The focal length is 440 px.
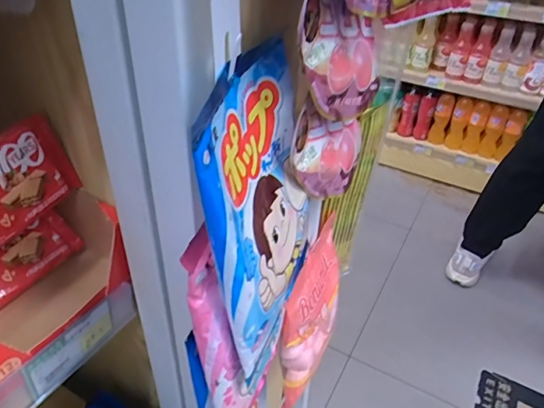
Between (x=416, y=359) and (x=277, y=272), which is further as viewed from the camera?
(x=416, y=359)

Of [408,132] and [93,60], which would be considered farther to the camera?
[408,132]

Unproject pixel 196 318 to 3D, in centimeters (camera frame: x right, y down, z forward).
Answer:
(-4.2, 6.4, 24.7)

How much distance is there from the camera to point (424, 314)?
143.2 centimetres

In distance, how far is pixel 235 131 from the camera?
0.244 meters

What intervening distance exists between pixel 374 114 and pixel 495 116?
147.4 cm

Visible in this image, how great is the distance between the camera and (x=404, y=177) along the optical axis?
1931 millimetres

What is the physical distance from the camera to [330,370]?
1123 mm

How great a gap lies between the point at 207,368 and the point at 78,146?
18.1 centimetres

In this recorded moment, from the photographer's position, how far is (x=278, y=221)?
0.967ft

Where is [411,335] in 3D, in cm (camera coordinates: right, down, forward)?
(45.6, 43.3, 145.3)

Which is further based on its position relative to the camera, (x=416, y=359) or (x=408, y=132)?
(x=408, y=132)

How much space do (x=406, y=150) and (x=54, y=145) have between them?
1.773 meters

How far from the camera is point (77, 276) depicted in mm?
359

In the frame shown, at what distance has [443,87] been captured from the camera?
1.766 meters

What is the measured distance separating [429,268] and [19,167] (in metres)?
1.353

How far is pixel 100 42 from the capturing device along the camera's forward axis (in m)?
0.228

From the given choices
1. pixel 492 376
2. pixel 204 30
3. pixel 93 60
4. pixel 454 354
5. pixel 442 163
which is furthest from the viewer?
pixel 442 163

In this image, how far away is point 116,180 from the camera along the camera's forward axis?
0.928 ft

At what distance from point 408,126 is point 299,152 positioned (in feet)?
5.810

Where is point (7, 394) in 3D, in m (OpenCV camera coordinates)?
(-0.164, 0.118, 0.275)

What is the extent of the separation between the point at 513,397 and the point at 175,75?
1191 mm

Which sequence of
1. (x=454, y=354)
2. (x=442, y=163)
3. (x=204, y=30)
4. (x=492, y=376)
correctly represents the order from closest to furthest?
1. (x=204, y=30)
2. (x=492, y=376)
3. (x=454, y=354)
4. (x=442, y=163)
